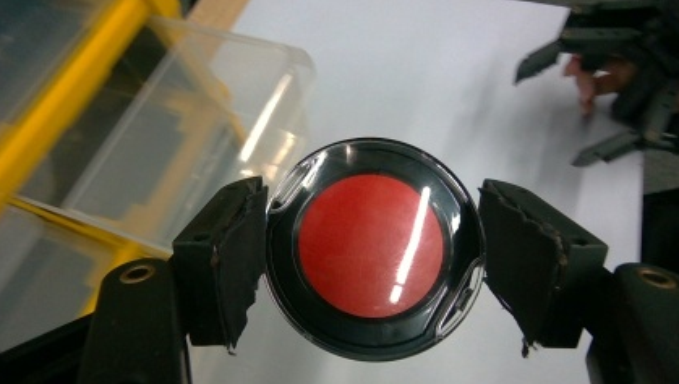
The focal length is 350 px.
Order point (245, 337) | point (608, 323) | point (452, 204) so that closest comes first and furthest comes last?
point (608, 323), point (452, 204), point (245, 337)

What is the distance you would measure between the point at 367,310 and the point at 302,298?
0.049 feet

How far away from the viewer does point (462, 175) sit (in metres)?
0.357

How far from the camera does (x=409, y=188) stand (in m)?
0.089

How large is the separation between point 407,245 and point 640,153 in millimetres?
389

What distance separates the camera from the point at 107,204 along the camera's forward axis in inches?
7.06

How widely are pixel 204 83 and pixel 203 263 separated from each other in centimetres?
18.8

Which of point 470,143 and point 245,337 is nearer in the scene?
point 245,337

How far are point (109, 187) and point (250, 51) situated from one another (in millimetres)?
103

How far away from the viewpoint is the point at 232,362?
307 millimetres

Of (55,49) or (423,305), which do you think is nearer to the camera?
(423,305)

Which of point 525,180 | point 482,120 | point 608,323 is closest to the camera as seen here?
point 608,323

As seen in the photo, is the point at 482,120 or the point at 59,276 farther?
the point at 482,120

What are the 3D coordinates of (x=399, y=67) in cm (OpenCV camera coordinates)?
(7.2, -14.9, 42.0)

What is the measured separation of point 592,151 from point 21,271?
0.358 meters

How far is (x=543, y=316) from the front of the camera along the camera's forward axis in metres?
0.070

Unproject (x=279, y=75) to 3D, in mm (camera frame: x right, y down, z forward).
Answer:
(-30, -58, 176)

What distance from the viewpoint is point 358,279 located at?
82mm

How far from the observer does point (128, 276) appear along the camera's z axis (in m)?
0.066

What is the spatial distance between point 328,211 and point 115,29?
0.549 feet

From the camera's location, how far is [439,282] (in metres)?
0.083

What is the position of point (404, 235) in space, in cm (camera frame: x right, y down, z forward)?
(1.6, 1.1, 8.6)

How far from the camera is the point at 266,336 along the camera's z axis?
314 millimetres
